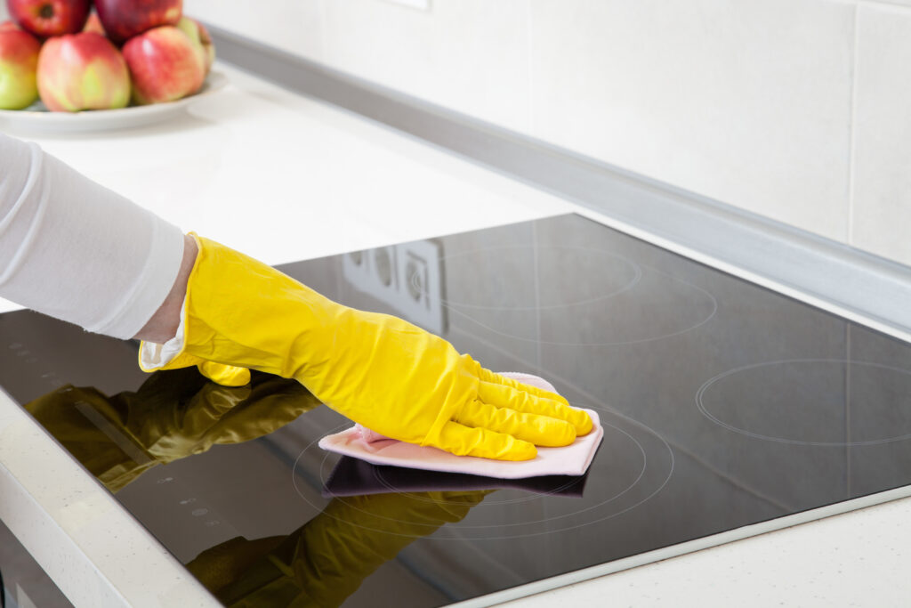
Q: camera to the pink cleaning cloth seen at x=469, y=465 distance pls
A: approximately 36.3 inches
Q: I'd like to know which is nearer the camera: the yellow rubber glove or the red apple seen at x=82, y=74.
A: the yellow rubber glove
Q: Camera-to-point at x=901, y=174 range?
A: approximately 43.3 inches
Q: Report the depth value at the point at x=669, y=163.
A: approximately 51.9 inches
Q: Along the viewing direction, how far away is the point at x=218, y=396?
A: approximately 40.9 inches
Q: Camera distance of the point at x=824, y=91?
A: approximately 45.2 inches
Q: How far from the yellow rubber glove seen at x=362, y=363 is the red apple seen at x=82, y=74?
A: approximately 32.0 inches
